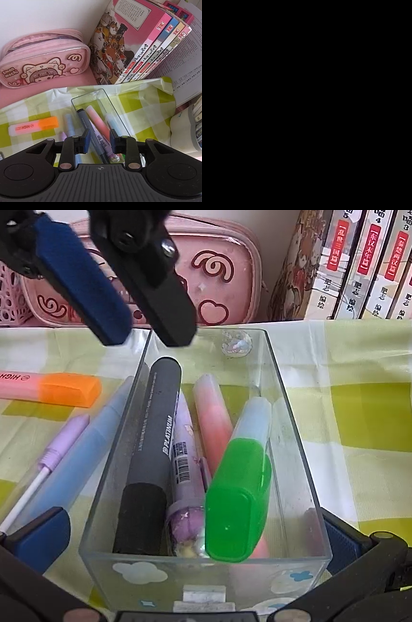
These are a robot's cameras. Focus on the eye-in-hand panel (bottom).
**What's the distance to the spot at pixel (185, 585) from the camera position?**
Close to 3.9 in.

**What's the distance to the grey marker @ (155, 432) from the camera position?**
Close to 6.5 in.

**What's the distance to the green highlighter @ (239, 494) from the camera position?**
Close to 3.3 in.

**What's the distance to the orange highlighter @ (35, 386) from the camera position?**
Close to 8.9 in.

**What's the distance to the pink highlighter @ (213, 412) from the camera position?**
Close to 7.6 in.

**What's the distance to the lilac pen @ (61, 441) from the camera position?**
Close to 7.2 in.

